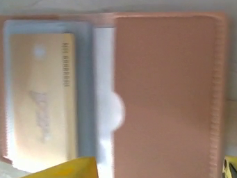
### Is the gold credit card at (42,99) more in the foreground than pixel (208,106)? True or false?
false

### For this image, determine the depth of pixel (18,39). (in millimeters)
approximately 188 millimeters

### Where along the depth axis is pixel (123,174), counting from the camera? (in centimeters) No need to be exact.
approximately 16 centimeters

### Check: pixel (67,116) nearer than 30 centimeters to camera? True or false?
true

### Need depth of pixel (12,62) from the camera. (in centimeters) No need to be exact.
approximately 19 centimeters

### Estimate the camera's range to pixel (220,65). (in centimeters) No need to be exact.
approximately 12 centimeters

